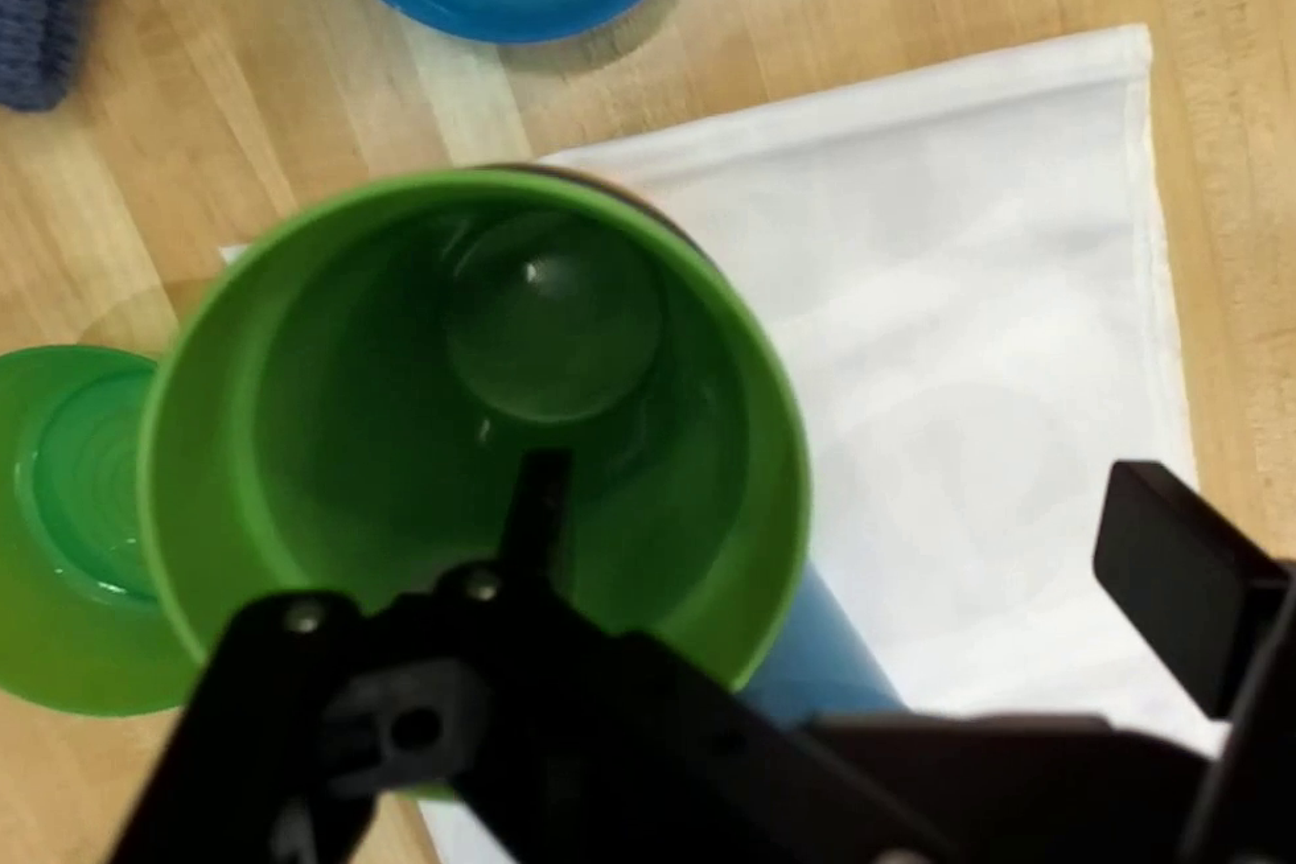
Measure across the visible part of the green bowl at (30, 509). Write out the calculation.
Real span ≈ 11.4 cm
Endpoints: (9, 354), (58, 710)
Span in pixels = √((58 − 9)² + (710 − 354)²) = 359 px
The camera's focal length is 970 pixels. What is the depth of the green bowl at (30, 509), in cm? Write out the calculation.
Depth = focal length × real span / span in pixels = 970 × 11.4 / 359 = 30.8 cm
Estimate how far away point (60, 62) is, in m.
0.303
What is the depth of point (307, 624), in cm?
10.3
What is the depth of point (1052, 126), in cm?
31.6
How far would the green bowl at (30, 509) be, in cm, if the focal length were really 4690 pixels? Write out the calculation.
Depth = focal length × real span / span in pixels = 4690 × 11.4 / 359 = 148.9 cm
